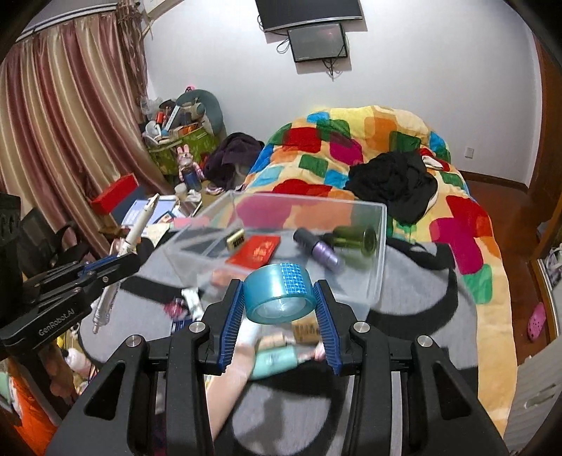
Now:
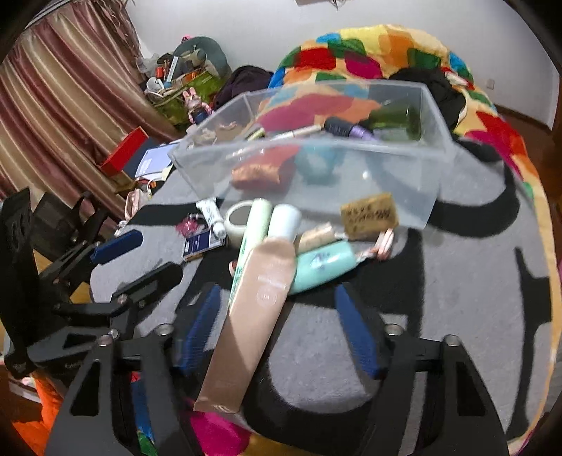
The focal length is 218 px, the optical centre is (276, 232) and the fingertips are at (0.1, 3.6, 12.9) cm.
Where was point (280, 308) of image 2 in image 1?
[242, 388]
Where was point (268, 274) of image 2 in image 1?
[236, 365]
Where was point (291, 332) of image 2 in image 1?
[248, 403]
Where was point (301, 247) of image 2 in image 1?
[260, 347]
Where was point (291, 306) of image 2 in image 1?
[250, 386]
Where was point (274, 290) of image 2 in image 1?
[238, 376]
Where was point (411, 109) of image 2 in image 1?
[368, 231]
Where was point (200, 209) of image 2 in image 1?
[185, 297]
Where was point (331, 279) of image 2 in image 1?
[278, 373]
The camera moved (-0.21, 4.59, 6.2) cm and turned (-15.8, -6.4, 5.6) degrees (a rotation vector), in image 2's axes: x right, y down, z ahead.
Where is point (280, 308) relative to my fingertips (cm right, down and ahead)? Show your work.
Match in image 1: (242, 388)
Lens distortion: too large to triangulate
Depth: about 13.0 cm
Right of the camera: about 0.3 cm
Down from the camera: about 4.7 cm
Offset = (right, down, depth) - fingertips = (0.3, 4.7, 13.0) - (0.1, 3.6, 12.9) = (0.2, 1.1, 0.1) cm
Is that point where the fingertips would close? maybe
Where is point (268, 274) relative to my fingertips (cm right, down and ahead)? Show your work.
Match in image 1: (236, 365)
Lens distortion: too large to triangulate
Depth: about 13.4 cm
Right of the camera = (x - centre x) * depth / focal length = (268 - 276) * 13.4 / 218 = -0.5 cm
Down from the camera = (y - centre y) * depth / focal length = (274 - 232) * 13.4 / 218 = 2.6 cm
Offset = (right, down, depth) - fingertips = (-0.5, 2.6, 13.4) - (0.1, 3.6, 12.9) = (-0.6, -1.0, 0.5) cm
Is that point where the fingertips would close? maybe
